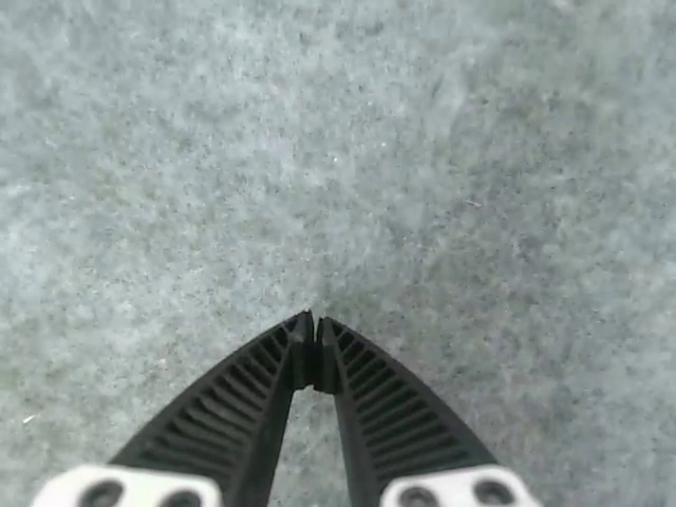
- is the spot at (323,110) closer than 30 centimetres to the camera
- yes
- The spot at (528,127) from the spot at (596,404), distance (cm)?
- about 8.1 centimetres
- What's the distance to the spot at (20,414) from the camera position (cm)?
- about 13.7 centimetres
